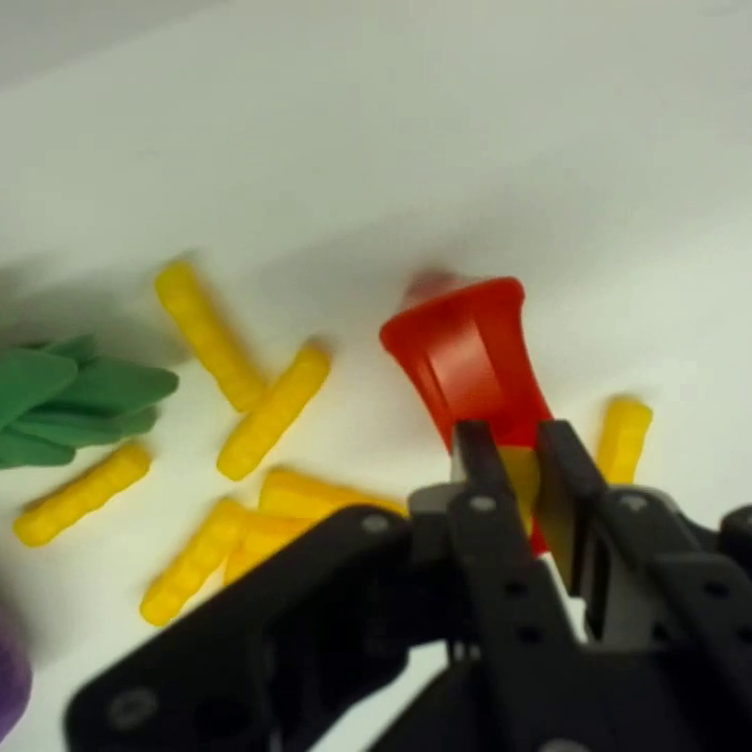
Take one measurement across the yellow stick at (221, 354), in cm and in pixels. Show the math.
Real span ≈ 5.3 cm
Endpoints: (165, 267), (254, 404)
Span in pixels = √((254 − 165)² + (404 − 267)²) = 163 px
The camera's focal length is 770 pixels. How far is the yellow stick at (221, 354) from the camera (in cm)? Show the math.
Distance = focal length × real span ÷ span in pixels = 770 × 5.3 ÷ 163 = 25.0 cm
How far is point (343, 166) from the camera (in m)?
0.248
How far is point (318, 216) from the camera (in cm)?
25.2
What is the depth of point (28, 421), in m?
0.220
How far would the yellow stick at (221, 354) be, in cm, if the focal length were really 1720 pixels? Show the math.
Distance = focal length × real span ÷ span in pixels = 1720 × 5.3 ÷ 163 = 55.9 cm
